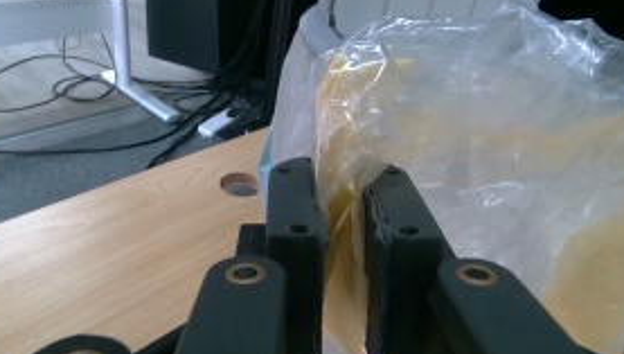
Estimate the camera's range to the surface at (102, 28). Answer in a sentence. The z-distance from the camera to the surface at (102, 28) is 1.88 m.
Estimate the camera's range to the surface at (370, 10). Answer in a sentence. The z-distance from the camera to the surface at (370, 10) is 0.30 m.
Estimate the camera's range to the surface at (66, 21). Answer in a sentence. The z-distance from the camera to the surface at (66, 21) is 1.77 m.
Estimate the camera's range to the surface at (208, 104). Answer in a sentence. The z-distance from the camera to the surface at (208, 104) is 1.99 m.
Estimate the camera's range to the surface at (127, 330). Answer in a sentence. The z-distance from the camera to the surface at (127, 330) is 0.37 m.
